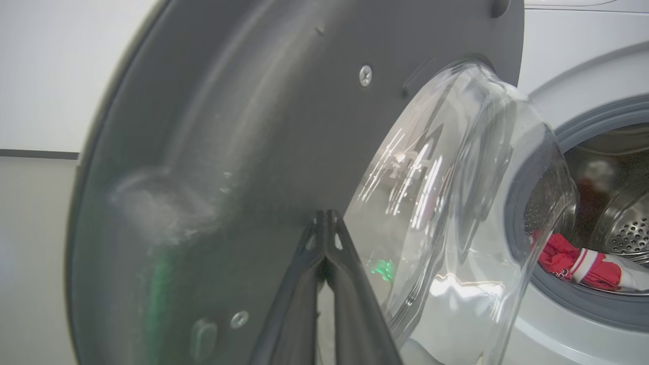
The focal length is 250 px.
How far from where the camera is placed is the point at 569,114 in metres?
0.326

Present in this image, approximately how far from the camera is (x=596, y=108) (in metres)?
0.309

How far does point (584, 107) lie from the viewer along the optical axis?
0.315 m

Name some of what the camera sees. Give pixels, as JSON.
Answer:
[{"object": "white wall", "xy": [51, 76]}, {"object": "dark strip", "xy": [37, 153]}]

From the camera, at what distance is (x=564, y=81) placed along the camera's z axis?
0.320 metres

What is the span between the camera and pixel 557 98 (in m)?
0.330
